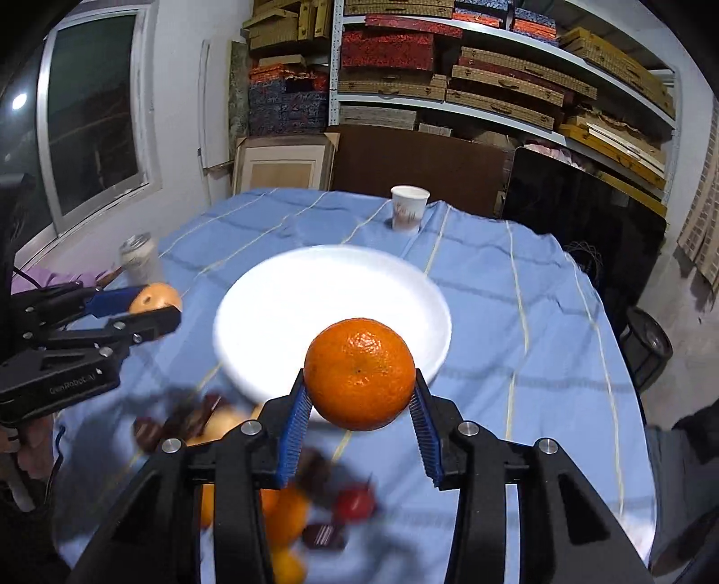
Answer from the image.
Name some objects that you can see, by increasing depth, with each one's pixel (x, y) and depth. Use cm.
- red cherry: [355, 503]; 15.7 cm
- silver can: [140, 260]; 30.3 cm
- white round plate: [265, 325]; 30.8 cm
- white paper cup: [409, 202]; 47.6 cm
- wooden picture frame: [305, 161]; 127.9 cm

